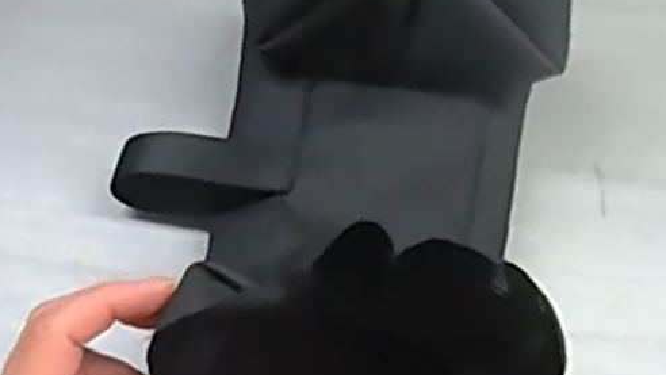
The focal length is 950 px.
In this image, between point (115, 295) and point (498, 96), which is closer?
point (115, 295)

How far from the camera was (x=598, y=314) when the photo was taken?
0.440 meters

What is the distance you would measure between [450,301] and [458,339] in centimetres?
1.7

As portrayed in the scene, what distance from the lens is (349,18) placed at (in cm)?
43.3

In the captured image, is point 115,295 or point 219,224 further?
point 219,224

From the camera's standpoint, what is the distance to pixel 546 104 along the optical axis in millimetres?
485

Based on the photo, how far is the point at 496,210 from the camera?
0.432 m

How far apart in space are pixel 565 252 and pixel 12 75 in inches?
11.22

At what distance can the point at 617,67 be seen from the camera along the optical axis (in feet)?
1.658

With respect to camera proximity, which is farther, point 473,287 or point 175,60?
point 175,60

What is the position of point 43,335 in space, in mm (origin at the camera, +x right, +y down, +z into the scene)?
(-97, 50, 311)

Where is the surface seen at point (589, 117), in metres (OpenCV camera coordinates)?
(0.124, -0.034, 0.488)

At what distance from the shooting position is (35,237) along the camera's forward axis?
17.27 inches

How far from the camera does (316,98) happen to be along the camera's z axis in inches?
17.62

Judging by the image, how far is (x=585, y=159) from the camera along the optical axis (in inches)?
18.82

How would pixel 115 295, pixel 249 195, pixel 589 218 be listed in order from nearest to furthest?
pixel 115 295, pixel 249 195, pixel 589 218

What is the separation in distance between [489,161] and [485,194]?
1.6 centimetres

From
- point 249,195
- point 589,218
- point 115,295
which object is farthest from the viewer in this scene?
point 589,218

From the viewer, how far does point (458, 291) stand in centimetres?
33.9

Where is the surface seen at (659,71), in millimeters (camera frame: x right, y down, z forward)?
(163, -59, 509)

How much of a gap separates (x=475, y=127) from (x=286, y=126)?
0.084 meters

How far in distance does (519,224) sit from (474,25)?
0.308 ft
